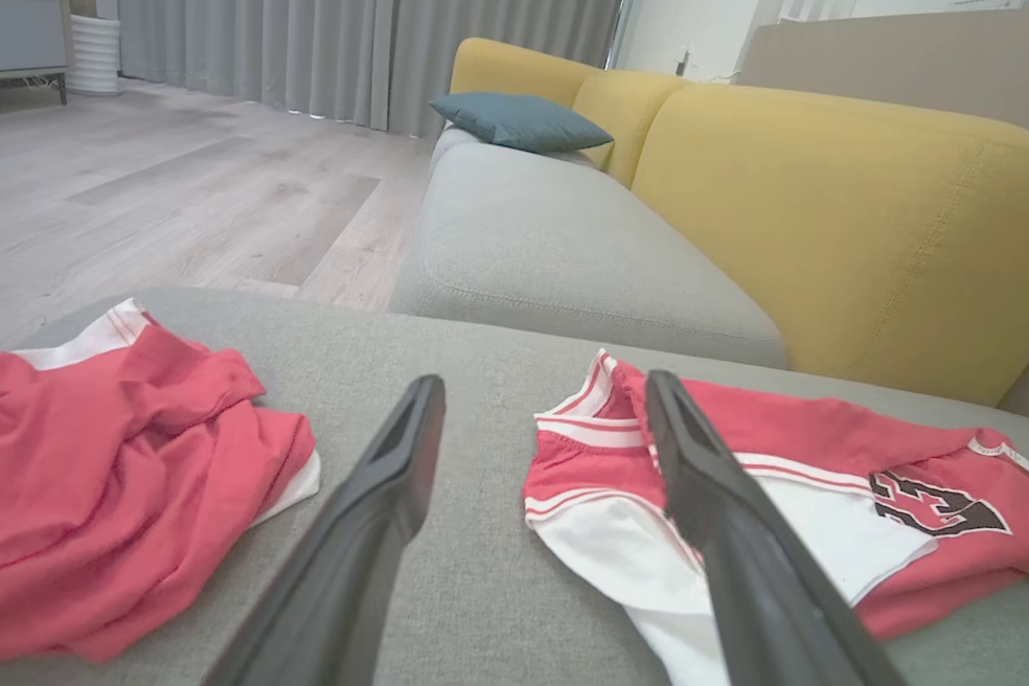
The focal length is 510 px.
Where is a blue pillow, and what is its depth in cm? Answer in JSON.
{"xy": [521, 122], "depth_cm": 160.1}
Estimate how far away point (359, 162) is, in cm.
244.7
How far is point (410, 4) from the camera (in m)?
3.115
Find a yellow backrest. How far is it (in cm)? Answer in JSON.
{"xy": [866, 216], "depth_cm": 68.6}
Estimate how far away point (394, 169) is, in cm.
250.6
